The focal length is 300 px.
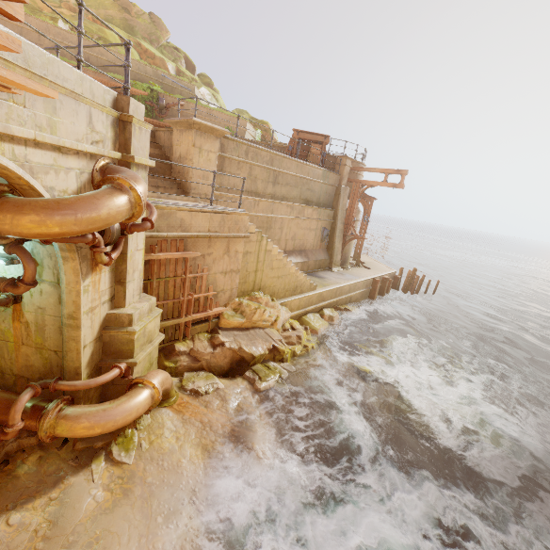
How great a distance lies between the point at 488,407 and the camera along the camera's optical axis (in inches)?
433

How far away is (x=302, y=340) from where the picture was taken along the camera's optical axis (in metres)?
11.8

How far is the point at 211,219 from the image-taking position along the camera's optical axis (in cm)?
842

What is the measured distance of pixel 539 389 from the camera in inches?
541

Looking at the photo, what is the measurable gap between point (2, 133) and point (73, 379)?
13.4 feet

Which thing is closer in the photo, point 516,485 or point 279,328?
point 516,485

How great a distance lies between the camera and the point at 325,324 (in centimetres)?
1427

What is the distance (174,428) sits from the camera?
6686 millimetres

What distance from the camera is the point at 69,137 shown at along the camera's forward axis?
167 inches

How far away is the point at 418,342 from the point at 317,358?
26.7ft

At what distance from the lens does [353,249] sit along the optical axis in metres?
46.5

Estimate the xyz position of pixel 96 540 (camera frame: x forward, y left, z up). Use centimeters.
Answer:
(445, 267, -396)

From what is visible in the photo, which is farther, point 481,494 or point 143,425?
point 481,494

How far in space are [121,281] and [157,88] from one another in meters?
16.1

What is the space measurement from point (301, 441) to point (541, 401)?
11.7 metres

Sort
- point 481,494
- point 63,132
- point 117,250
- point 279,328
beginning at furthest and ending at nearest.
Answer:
point 279,328 → point 481,494 → point 117,250 → point 63,132

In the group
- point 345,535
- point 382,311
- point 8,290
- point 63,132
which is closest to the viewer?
point 63,132

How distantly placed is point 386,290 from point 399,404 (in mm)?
12794

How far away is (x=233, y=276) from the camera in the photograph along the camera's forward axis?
31.9ft

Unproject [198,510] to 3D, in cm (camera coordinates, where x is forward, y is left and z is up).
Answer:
(542, 139, -427)

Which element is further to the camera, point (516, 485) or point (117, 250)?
point (516, 485)

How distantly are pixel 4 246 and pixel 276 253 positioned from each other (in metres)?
8.03

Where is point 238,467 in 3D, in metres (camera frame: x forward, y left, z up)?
(6.40, 0.77, -4.11)
